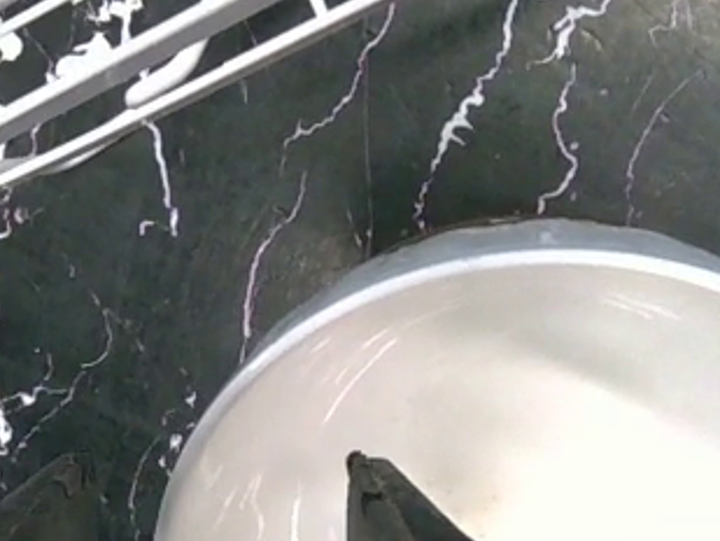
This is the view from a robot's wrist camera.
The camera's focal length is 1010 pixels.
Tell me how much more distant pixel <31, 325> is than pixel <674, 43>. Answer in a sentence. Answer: Compared with pixel <674, 43>, pixel <31, 325> is farther from the lens by 0.040m.
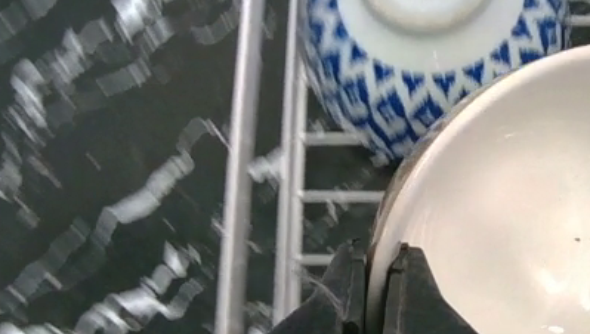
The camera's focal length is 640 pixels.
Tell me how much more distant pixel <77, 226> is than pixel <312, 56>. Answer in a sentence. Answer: Compared with pixel <312, 56>, pixel <77, 226> is farther from the lens by 0.096m.
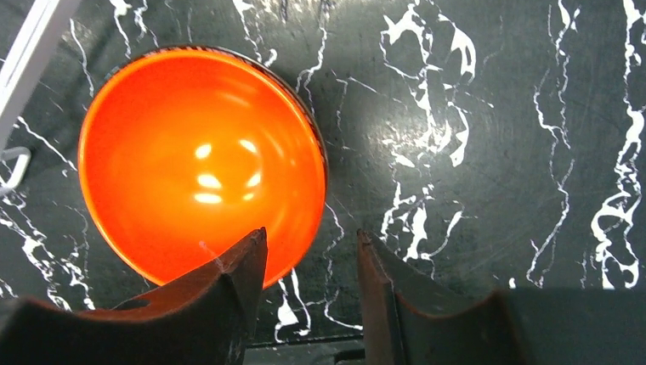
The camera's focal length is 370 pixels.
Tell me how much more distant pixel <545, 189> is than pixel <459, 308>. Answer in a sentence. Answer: Compared with pixel <459, 308>, pixel <545, 189> is farther from the lens by 0.167m.
